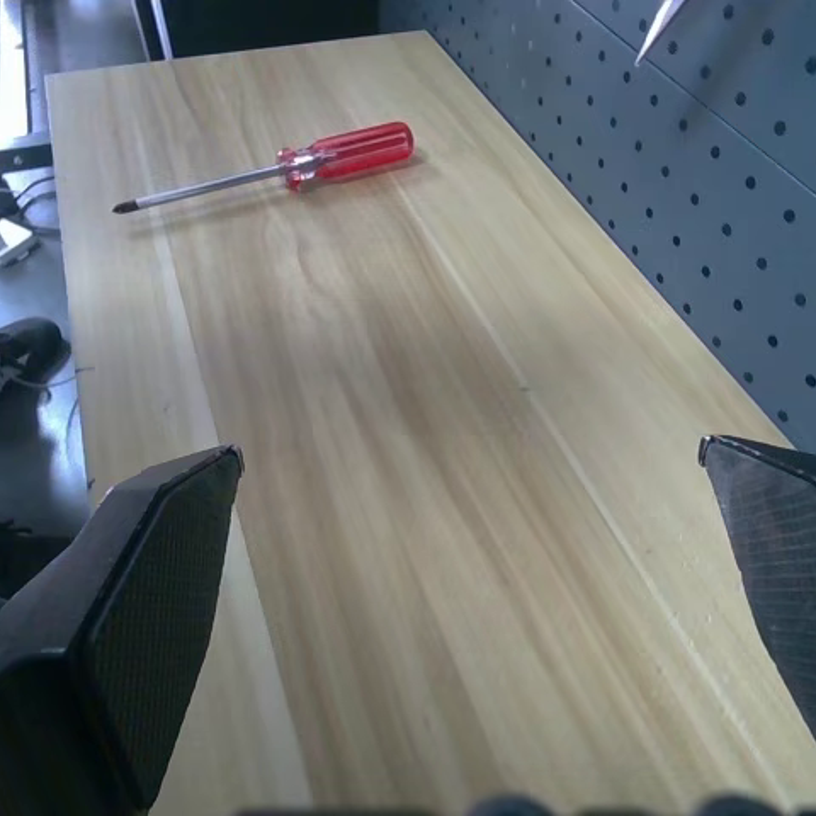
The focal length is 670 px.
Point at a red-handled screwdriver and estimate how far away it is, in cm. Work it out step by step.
Location: (337, 157)
Edges: (121, 213), (412, 137)
Size in pixels = sqrt((412 - 121)^2 + (213 - 137)^2) = 301 px
True size ≈ 18.0 cm
Distance = focal length * true size / size in pixels = 670 * 18.0 / 301 = 40.1 cm
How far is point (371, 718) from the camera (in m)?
0.220
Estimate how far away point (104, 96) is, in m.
0.465
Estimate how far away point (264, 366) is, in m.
0.311
